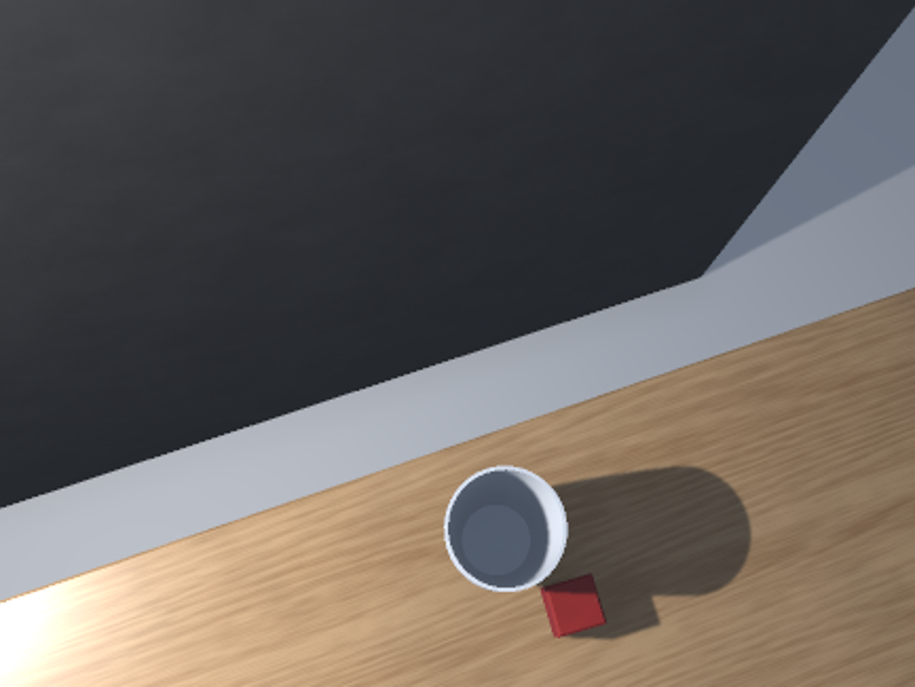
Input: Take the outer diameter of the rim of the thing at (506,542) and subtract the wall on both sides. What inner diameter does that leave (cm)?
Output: 5.8
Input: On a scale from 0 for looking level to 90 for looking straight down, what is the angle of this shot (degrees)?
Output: 74
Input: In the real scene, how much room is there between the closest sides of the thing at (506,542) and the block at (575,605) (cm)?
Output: 1.0
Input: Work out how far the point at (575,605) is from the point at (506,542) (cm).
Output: 5.6
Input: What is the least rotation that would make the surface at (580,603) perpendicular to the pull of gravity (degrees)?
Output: 0
